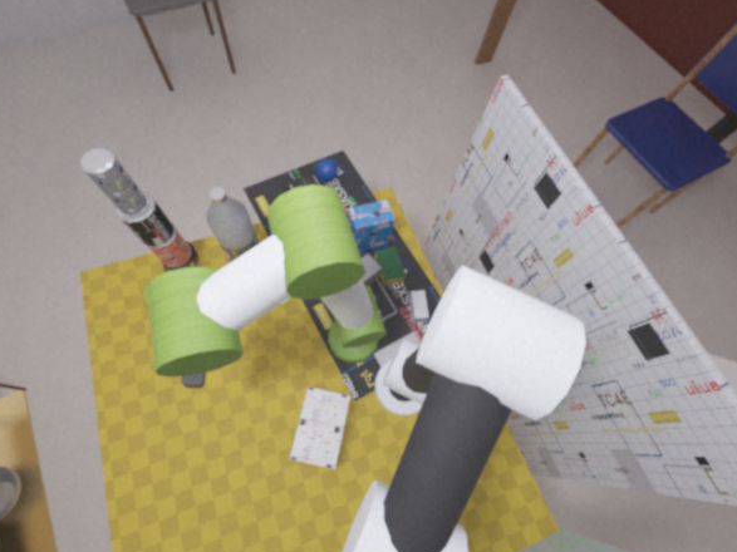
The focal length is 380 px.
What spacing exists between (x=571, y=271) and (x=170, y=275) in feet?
2.84

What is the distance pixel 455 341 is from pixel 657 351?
2.251 ft

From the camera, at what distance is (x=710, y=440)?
2.361ft

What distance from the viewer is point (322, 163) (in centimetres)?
111.6

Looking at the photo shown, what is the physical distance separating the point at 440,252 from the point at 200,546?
48.47 inches

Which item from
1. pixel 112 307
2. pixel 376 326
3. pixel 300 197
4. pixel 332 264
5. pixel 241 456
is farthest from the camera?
pixel 112 307

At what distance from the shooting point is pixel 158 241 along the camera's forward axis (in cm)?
82.5

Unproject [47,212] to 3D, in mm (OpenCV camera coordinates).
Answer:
(-1573, -310, 1850)

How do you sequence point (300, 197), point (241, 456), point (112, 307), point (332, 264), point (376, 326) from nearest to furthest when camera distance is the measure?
point (332, 264)
point (300, 197)
point (376, 326)
point (241, 456)
point (112, 307)

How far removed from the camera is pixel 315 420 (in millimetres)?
836

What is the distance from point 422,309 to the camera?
98.2cm

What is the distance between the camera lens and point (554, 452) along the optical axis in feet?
4.06

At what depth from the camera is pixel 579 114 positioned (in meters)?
2.44

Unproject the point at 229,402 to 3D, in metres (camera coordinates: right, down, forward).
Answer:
(-0.328, 0.297, 0.893)

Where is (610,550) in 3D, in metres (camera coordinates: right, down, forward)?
(0.437, 0.495, 0.691)

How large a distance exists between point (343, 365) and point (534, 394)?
679 mm

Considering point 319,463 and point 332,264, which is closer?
point 332,264

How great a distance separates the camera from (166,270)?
3.193 feet

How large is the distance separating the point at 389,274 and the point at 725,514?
5.897ft

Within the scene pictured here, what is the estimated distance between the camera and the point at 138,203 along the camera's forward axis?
0.73m

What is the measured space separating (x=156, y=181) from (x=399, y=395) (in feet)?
5.91

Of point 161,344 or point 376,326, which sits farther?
point 376,326
